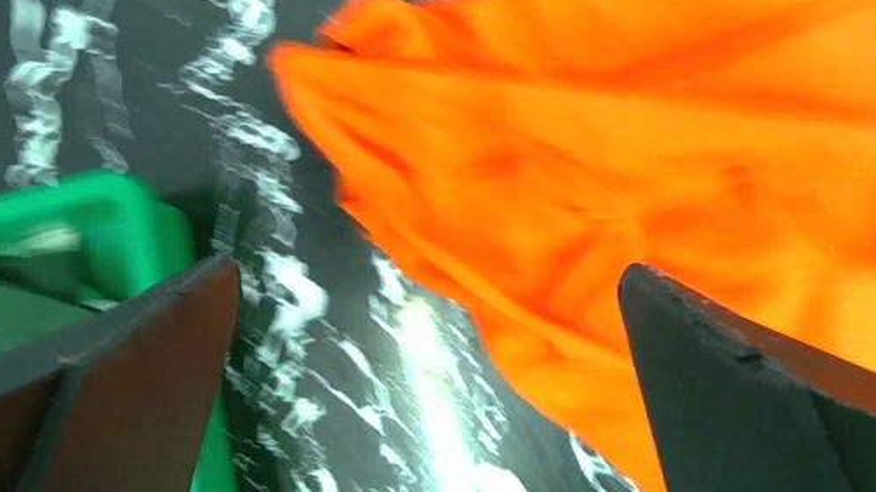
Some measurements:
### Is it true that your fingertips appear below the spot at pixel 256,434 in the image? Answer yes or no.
no

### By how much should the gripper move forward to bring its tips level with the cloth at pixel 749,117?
14.5 centimetres

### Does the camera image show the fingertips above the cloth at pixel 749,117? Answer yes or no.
no

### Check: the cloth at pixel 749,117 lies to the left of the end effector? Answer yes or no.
no

